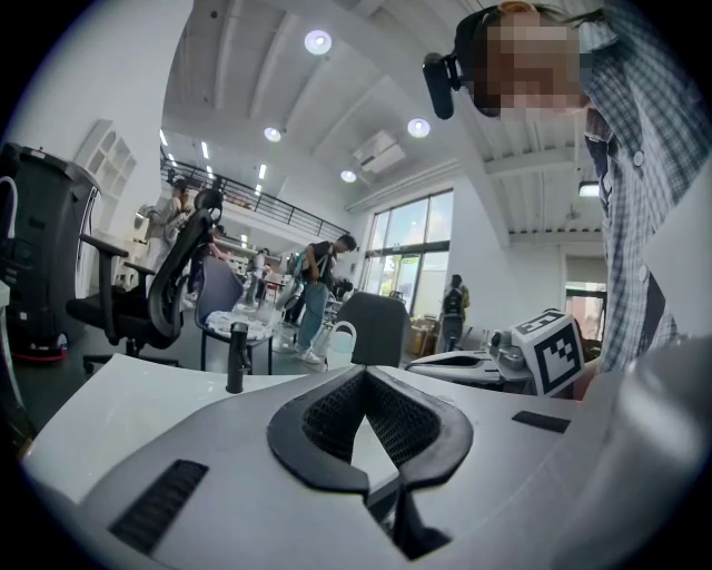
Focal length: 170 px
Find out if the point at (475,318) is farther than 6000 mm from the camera no
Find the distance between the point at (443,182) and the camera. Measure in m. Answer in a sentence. Relative to the camera, the point at (443,182) sits at a depth of 3.845 m.
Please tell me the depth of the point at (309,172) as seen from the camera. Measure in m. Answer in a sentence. The camera is separated from the point at (309,172) by 4.927 m.
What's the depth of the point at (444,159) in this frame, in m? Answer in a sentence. The point at (444,159) sits 3.389 m from the camera.
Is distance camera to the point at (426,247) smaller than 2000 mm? no
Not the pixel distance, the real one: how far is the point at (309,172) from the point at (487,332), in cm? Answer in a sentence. Measured in 3D, the distance from the point at (309,172) to the point at (487,332) is 652.2 cm.
